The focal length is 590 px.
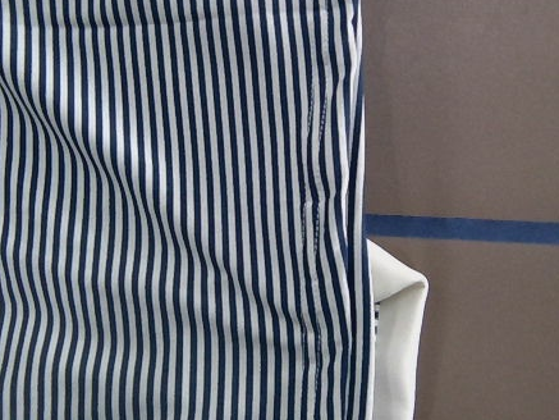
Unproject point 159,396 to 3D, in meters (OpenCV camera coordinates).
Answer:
(-0.053, 0.083, 0.260)

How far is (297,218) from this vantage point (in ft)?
0.85

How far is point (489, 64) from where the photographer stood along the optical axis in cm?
26.9

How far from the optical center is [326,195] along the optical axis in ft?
0.84

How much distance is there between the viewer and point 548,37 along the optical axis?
270 millimetres

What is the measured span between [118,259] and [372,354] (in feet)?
0.40

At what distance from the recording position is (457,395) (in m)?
0.26

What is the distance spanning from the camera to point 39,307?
0.27 meters

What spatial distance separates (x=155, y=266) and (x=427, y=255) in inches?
4.79

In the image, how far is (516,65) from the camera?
0.27 m

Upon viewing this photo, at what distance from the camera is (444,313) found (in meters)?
0.26

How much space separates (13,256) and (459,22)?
9.05 inches

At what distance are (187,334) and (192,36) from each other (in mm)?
136

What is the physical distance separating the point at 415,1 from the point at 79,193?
0.579 ft

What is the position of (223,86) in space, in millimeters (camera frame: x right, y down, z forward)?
(-26, -56, 269)

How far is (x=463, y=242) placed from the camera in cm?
26.3

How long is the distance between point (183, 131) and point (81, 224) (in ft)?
0.21

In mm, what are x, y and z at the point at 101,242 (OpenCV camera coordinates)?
(-81, 15, 268)
